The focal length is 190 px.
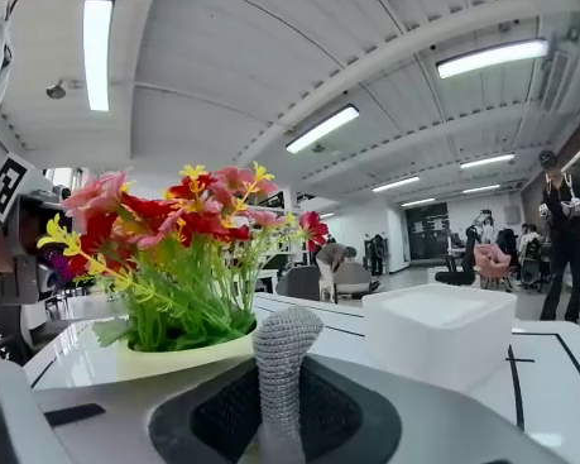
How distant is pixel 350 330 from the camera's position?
0.920 ft

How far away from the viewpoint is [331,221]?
537.7 cm

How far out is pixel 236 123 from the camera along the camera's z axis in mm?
2675

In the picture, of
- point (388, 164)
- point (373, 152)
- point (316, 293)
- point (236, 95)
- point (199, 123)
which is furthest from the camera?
point (388, 164)

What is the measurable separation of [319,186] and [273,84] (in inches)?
130.27

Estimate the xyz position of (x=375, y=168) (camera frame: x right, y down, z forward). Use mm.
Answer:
(2144, -1620, 4565)

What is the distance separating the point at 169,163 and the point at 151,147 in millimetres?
542

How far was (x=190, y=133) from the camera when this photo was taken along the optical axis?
2663mm

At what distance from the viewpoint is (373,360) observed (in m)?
0.18

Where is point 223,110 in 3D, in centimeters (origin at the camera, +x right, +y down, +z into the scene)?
(-88.9, -168.6, 235.9)

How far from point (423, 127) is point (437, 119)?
0.29 metres

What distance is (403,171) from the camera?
4696 mm

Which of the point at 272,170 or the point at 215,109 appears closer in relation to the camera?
the point at 215,109

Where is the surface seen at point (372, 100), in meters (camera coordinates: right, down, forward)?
(1.149, -1.874, 2.372)

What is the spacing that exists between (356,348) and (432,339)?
0.13 meters

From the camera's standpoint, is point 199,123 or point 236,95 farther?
point 199,123

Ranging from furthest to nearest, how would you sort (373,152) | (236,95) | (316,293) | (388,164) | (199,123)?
(388,164), (373,152), (199,123), (236,95), (316,293)

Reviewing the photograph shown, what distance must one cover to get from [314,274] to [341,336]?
146.8cm

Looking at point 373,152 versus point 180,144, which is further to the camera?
point 373,152

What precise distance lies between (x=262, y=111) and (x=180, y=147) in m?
1.57

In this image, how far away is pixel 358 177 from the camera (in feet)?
16.00

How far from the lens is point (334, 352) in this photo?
21.2 cm

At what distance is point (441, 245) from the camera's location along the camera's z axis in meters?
4.89
